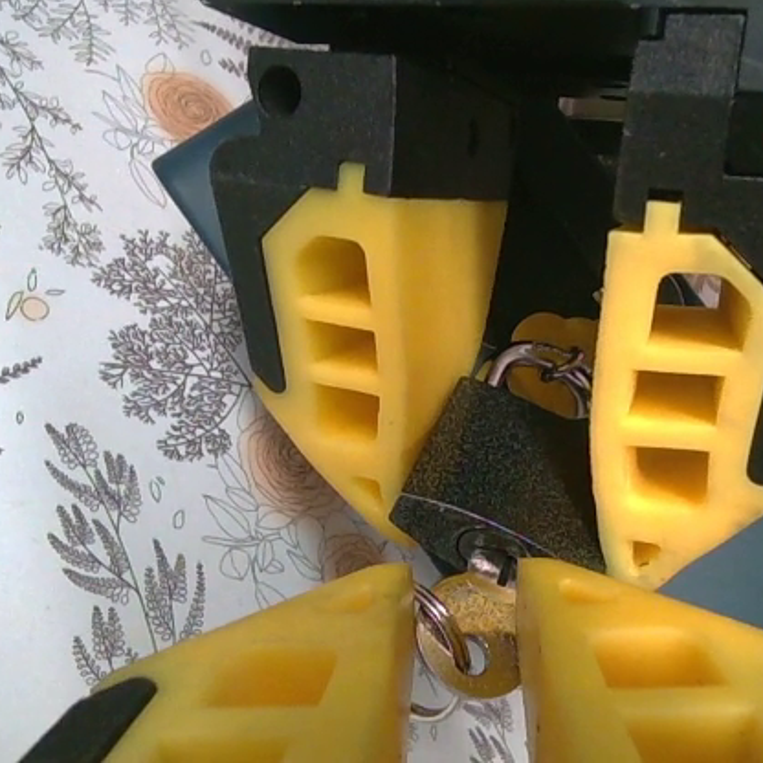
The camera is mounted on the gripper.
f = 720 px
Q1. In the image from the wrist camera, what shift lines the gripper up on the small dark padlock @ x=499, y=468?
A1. Right 0.5 centimetres / up 0.8 centimetres.

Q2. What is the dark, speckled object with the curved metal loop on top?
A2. It is a padlock.

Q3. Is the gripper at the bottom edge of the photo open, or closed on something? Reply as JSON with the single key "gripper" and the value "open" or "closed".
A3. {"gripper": "closed"}

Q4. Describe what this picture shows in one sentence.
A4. Yellow gripper fingers hold a small black padlock while another pair of yellow fingers at the bottom grips a key in its lock, above a white surface with a floral pattern.

